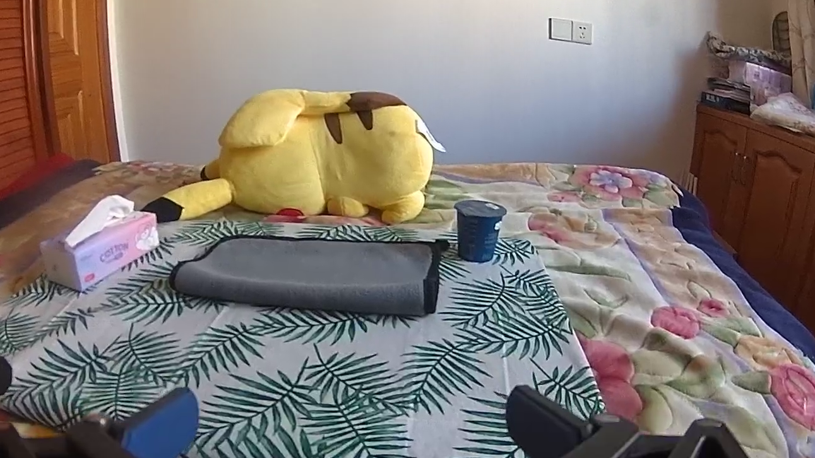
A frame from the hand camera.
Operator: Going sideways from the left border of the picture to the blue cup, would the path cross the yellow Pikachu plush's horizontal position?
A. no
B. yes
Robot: B
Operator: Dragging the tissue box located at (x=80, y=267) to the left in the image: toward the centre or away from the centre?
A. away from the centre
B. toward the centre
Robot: A
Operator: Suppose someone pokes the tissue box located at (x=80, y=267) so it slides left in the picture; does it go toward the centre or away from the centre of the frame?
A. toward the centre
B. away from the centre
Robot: B
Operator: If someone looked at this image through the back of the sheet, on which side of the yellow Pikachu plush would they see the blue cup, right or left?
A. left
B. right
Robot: A
